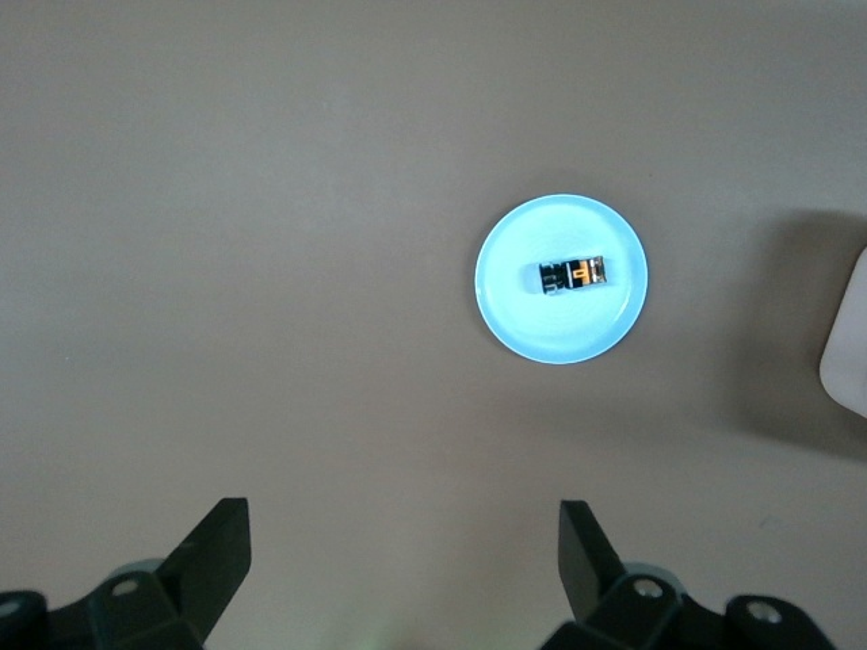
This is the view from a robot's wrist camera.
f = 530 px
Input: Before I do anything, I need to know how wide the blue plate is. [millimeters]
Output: 185 mm
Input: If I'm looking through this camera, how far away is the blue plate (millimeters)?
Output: 591 mm
